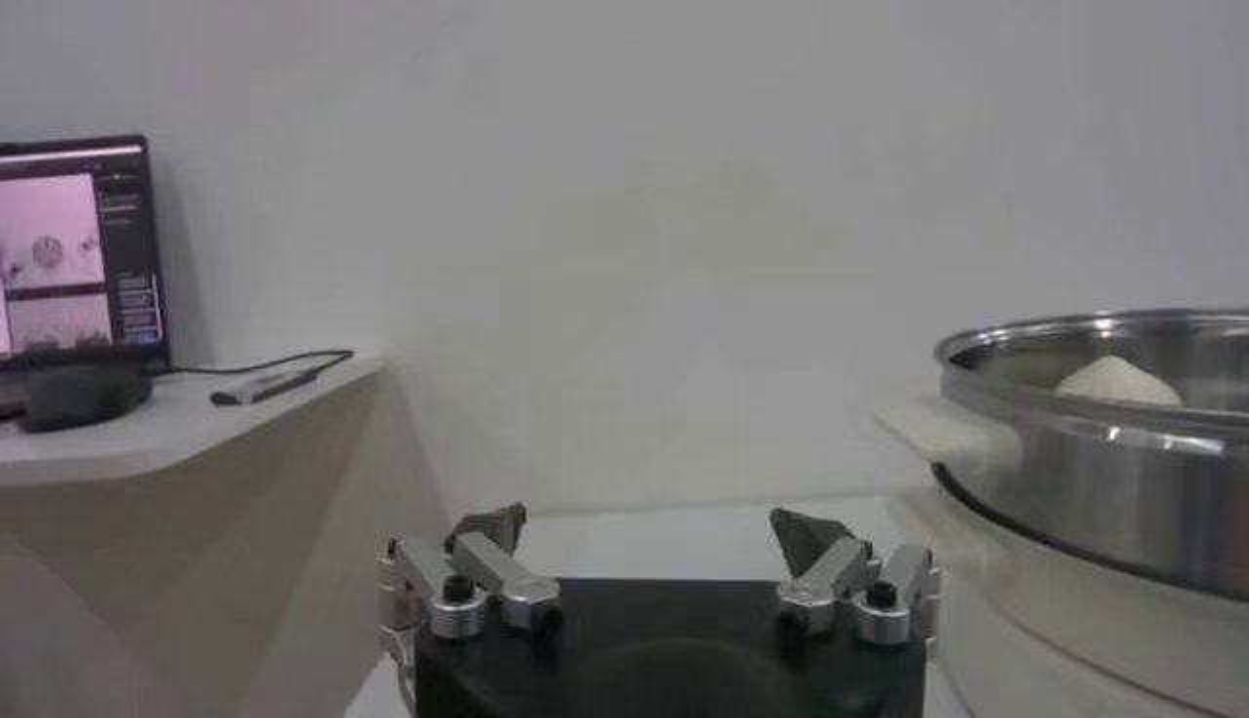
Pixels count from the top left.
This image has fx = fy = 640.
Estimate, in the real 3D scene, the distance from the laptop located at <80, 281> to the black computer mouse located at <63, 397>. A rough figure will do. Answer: 29 centimetres
